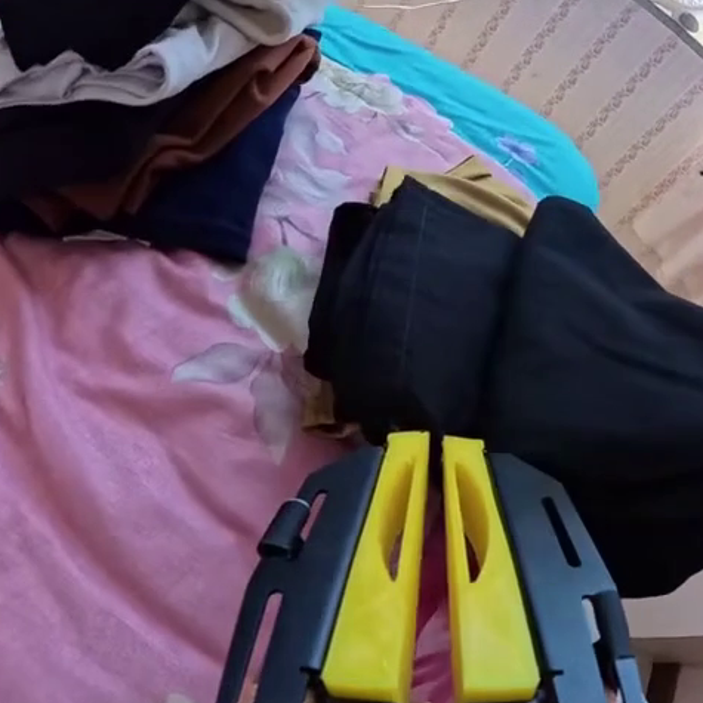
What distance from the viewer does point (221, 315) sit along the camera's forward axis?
18.8cm

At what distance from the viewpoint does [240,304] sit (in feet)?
0.63

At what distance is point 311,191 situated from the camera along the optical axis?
0.808 feet

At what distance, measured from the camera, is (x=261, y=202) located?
0.750 ft

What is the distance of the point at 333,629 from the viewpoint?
0.06 meters

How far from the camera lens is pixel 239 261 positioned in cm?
20.3

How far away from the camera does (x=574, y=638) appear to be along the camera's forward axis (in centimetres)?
5.2

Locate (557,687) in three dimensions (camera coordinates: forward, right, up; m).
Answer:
(0.045, 0.030, -0.052)

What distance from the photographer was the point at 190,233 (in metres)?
0.20

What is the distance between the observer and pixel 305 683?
54 millimetres
